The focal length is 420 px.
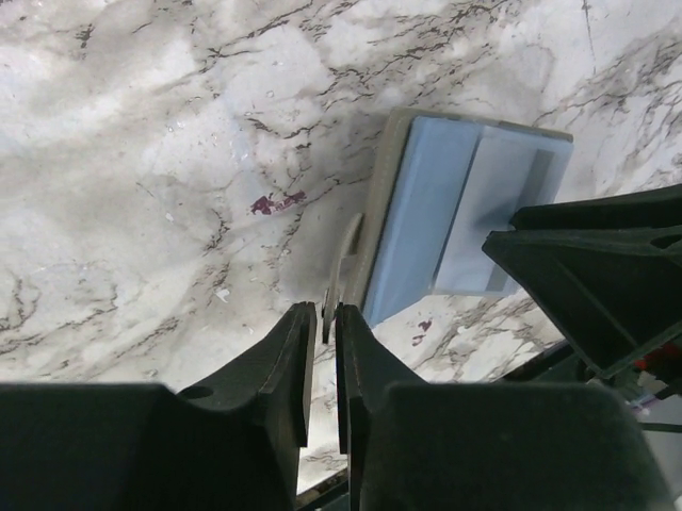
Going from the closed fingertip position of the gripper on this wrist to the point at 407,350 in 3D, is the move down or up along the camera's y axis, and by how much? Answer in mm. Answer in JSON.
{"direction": "down", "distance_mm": 40}

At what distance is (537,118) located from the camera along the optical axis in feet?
0.760

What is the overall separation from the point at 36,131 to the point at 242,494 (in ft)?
0.469

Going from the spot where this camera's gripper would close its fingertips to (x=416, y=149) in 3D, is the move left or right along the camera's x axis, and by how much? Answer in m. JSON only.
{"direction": "right", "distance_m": 0.036}

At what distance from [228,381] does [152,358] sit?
138 millimetres

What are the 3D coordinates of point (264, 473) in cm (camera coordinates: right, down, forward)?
(-1.2, 3.3, 6.4)

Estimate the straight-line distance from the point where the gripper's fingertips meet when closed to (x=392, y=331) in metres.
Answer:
0.116

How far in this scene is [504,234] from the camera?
0.202 m

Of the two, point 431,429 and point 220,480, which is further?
point 220,480

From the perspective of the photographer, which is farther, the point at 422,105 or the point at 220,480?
the point at 422,105

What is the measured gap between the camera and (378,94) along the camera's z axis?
7.33 inches

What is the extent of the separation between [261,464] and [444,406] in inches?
1.58

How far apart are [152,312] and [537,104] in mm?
224

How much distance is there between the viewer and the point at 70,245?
0.160 meters

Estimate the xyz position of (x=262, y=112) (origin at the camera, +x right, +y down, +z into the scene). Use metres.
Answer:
(-0.033, -0.060, 0.169)

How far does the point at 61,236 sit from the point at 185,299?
0.055 m

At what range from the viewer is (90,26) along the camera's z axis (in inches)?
5.30

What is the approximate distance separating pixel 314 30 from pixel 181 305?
0.130 metres

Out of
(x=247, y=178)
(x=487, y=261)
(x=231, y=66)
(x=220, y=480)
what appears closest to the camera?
(x=220, y=480)

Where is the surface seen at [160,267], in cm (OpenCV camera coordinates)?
(-7.9, 0.3, 17.9)

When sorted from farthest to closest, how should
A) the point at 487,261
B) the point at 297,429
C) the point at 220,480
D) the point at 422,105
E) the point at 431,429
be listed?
the point at 487,261, the point at 422,105, the point at 297,429, the point at 220,480, the point at 431,429

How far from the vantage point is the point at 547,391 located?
33mm

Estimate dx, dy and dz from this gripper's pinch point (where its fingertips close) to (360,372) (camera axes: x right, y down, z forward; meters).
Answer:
(0.010, 0.004, -0.065)

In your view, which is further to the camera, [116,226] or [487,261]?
[487,261]

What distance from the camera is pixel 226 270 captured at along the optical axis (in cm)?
19.3

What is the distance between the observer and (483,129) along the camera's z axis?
19.3 centimetres

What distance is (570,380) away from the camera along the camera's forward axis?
387mm
